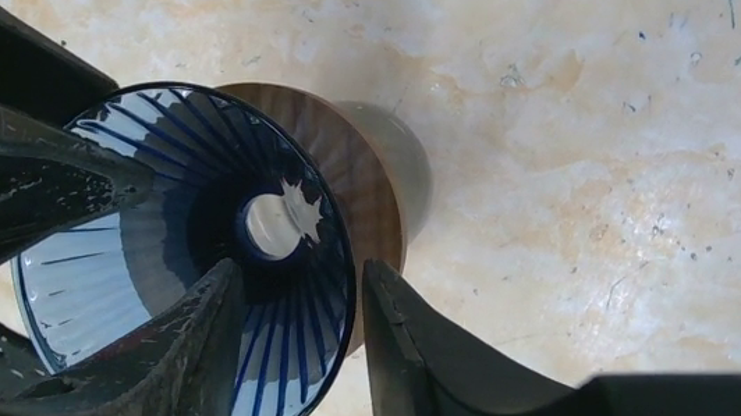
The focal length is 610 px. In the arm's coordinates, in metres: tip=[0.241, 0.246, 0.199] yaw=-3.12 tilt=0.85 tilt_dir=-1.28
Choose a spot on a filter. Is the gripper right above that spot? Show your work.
Filter: at (240, 203)
Spot straight below the gripper: (410, 206)
Error right in the image: about -0.041 m
Error up in the image: about 0.011 m
Image right, in the arm's axes = (cos(yaw), sin(yaw)) = (cos(-3.12), sin(-3.12)) = (-1.000, -0.022)
Image up, in the arm's axes = (-sin(yaw), cos(yaw)) = (0.022, -1.000)
Move = error right * image right + error up * image up = -0.041 * (-1.000, -0.022) + 0.011 * (0.022, -1.000) = (0.041, -0.010) m
Goal = tip + move = (0.241, 0.246) + (0.041, -0.010) = (0.282, 0.236) m
Distance to move = sqrt(0.041^2 + (-0.010)^2) = 0.042 m
Lined up (within 0.02 m)? 0.042 >= 0.02, so no
